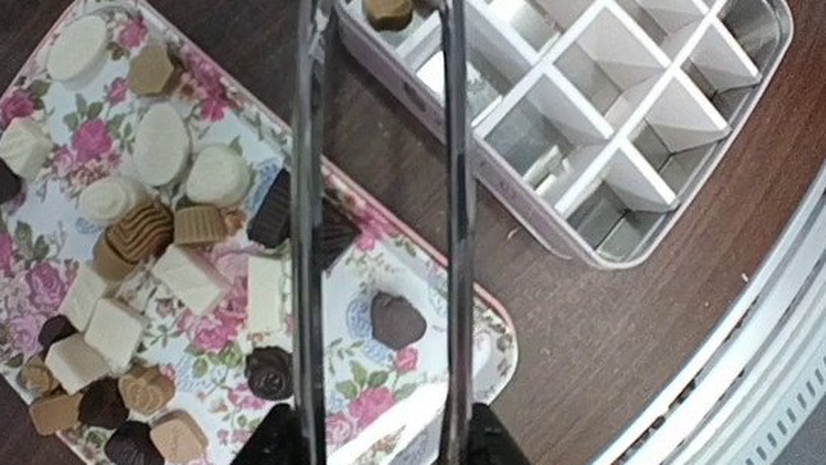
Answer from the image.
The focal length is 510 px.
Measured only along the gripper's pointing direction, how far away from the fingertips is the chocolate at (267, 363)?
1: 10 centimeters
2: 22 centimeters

1

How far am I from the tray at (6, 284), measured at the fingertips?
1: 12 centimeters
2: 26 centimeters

2

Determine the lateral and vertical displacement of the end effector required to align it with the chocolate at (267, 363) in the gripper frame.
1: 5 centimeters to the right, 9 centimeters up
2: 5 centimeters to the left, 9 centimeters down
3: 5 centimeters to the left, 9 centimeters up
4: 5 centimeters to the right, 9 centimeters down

2

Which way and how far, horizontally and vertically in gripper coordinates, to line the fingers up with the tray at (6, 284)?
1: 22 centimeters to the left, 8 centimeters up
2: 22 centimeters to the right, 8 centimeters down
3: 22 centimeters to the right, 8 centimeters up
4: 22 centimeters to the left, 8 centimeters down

4

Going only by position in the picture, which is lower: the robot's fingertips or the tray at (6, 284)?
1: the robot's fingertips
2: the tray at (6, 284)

1

